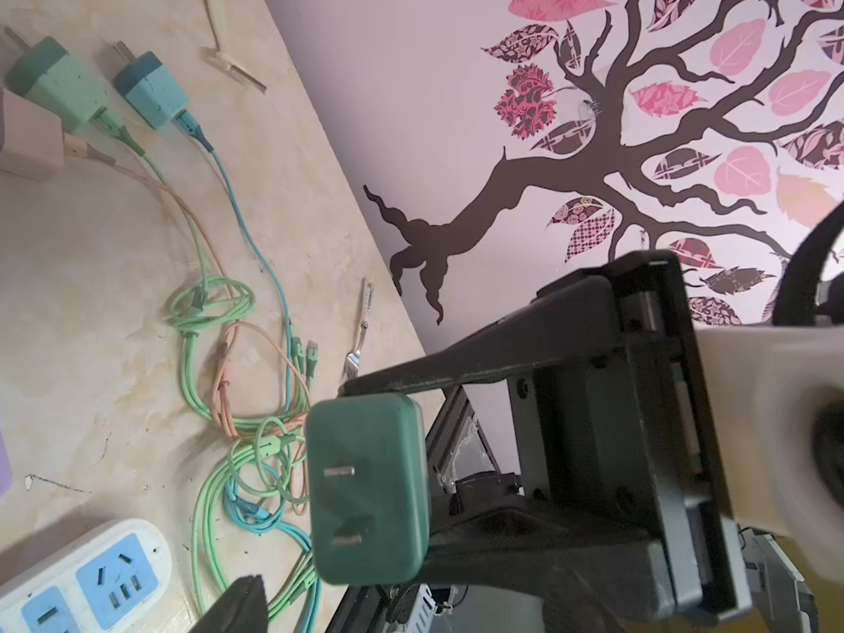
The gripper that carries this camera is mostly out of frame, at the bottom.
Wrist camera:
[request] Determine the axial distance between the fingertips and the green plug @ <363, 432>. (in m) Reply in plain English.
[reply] The approach-axis offset between the TCP and the green plug @ <363, 432> is 0.023 m.
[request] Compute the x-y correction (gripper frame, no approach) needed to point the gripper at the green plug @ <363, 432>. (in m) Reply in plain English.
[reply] To center the green plug @ <363, 432> on the tool axis, the gripper moves 0.008 m left and 0.025 m up.
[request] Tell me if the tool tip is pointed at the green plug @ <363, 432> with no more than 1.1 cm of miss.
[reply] no
